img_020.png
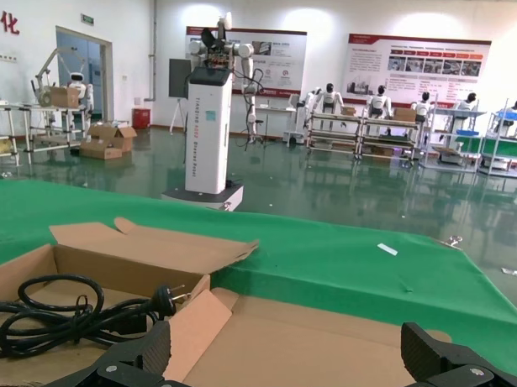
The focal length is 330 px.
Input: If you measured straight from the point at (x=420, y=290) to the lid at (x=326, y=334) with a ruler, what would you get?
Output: 0.21 meters.
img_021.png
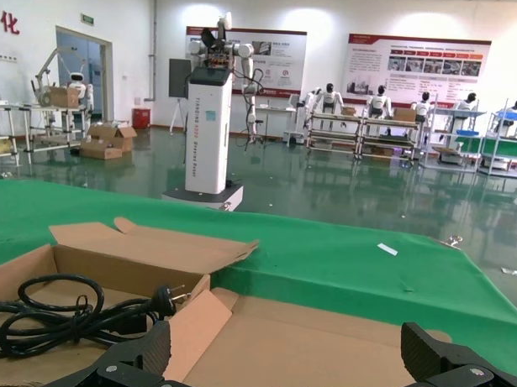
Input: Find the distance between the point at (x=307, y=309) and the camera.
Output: 0.47 meters.
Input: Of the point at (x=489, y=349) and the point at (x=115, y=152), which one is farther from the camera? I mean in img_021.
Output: The point at (x=115, y=152).
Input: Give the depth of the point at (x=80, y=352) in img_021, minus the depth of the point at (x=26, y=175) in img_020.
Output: -3.24 meters.
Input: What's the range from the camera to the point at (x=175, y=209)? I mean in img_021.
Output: 0.81 meters.
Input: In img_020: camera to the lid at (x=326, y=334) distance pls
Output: 0.41 meters.
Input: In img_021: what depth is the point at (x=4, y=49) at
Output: 4.35 meters.
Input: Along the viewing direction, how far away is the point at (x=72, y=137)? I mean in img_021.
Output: 4.91 meters.
